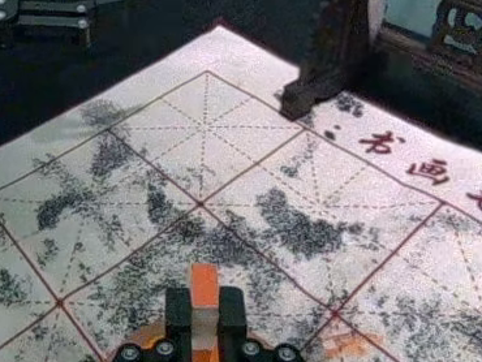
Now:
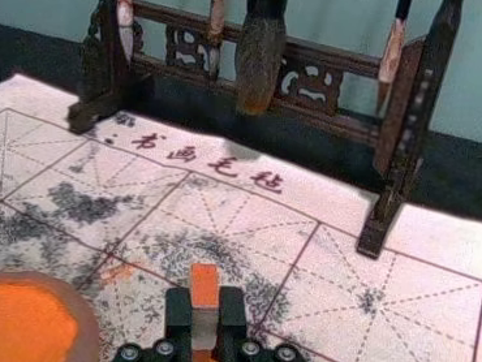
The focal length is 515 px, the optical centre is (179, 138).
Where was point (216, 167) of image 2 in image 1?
[479, 201]
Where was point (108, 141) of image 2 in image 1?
[329, 135]
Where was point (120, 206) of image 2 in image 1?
[346, 238]
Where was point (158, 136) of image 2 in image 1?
[394, 136]
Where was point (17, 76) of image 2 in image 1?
[219, 28]
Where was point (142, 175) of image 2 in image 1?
[375, 194]
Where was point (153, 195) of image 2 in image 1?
[390, 231]
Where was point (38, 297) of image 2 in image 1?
out of view
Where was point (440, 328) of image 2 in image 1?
out of view
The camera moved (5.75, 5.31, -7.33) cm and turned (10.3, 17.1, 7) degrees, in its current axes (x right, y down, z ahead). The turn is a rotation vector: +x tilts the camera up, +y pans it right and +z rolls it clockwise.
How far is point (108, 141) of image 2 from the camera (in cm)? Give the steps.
Same point in image 1: (329, 135)
Lens distortion: small
With the camera's turn undone = (329, 135) rotated by (-10.3, -17.1, -7) degrees = (176, 219)
Parallax in y = 219 − 141 = 78 px
Pixels from centre = 219 − 138 = 81 px
Depth = (focal length × move down − pixels from centre × move ahead) / parallax = (515 × 5.31 − 81 × (-7.33)) / 78 = (2734.65 − (-593.73)) / 78 = 3328.38 / 78 = 42.7 cm
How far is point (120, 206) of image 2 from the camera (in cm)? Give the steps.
Same point in image 1: (346, 238)
Lens distortion: small
With the camera's turn undone = (346, 238) rotated by (-10.3, -17.1, -7) degrees = (207, 319)
Parallax in y = 319 − 206 = 113 px
Pixels from centre = 319 − 138 = 181 px
Depth = (focal length × move down − pixels from centre × move ahead) / parallax = (515 × 5.31 − 181 × (-7.33)) / 113 = (2734.65 − (-1326.73)) / 113 = 4061.38 / 113 = 35.9 cm
